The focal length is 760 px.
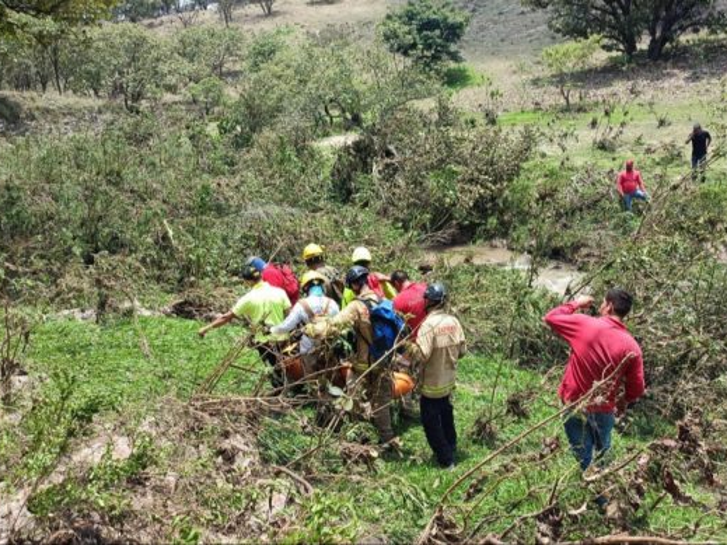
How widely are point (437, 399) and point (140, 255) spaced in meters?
7.03

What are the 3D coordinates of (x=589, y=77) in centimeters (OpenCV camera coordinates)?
(1076, -928, 3624)

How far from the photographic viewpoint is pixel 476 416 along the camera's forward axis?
7.42m

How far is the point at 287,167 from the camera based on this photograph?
1596 cm

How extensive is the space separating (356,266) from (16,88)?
35646mm

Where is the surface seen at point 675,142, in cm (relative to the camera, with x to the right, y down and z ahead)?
(795, -331, 1934)

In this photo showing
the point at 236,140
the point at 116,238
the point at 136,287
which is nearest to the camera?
the point at 136,287

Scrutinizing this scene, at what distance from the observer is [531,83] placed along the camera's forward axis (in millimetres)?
36805

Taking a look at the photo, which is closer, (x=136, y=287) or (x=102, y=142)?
(x=136, y=287)

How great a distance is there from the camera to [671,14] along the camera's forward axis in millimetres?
37829

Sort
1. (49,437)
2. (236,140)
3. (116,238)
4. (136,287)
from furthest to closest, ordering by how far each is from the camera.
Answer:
(236,140) → (116,238) → (136,287) → (49,437)

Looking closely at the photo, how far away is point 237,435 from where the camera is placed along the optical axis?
571 cm

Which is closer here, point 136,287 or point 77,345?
point 77,345

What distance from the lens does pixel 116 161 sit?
1514 cm

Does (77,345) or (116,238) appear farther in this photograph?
(116,238)

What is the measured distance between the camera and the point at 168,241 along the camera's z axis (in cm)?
1275

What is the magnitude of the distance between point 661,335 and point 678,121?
1667cm

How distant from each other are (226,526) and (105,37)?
127ft

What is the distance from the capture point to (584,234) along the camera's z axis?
1404 cm

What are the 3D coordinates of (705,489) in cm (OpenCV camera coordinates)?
(284, 180, 631)

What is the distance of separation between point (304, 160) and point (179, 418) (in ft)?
40.3

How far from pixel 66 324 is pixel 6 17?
5.65m

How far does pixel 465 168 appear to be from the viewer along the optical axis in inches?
603
